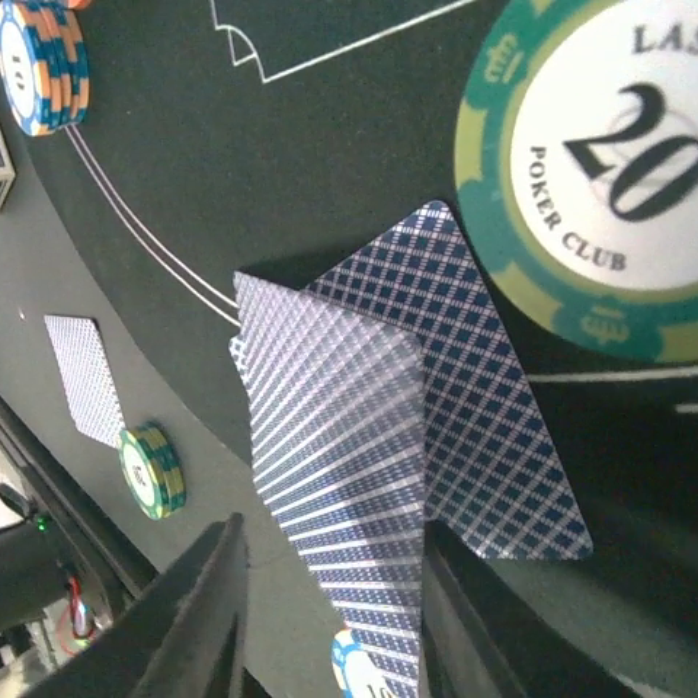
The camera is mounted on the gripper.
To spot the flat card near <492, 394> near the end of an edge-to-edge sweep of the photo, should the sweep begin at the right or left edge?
Left.
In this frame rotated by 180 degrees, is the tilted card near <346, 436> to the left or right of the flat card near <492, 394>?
Right.
